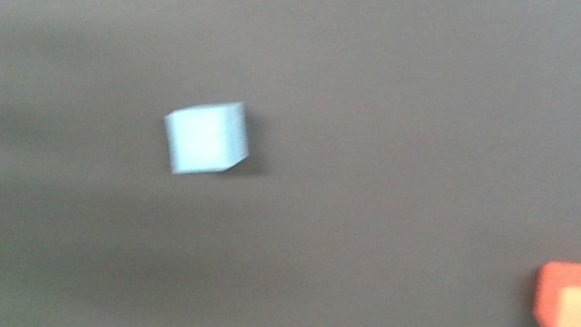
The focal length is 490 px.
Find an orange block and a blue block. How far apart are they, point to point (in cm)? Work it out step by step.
Orange block: pixel (580, 303), depth ~ 48.9 cm
Blue block: pixel (206, 140), depth ~ 49.6 cm
Difference across the image ~ 41.0 cm
Depth difference = 49.6 - 48.9 = 0.7 cm
Total distance = sqrt(difference across the image**2 + depth difference**2) = sqrt(41.0**2 + 0.7**2) = 41.0 cm
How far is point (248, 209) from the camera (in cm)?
57.2
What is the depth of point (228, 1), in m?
0.517
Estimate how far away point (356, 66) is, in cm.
51.8
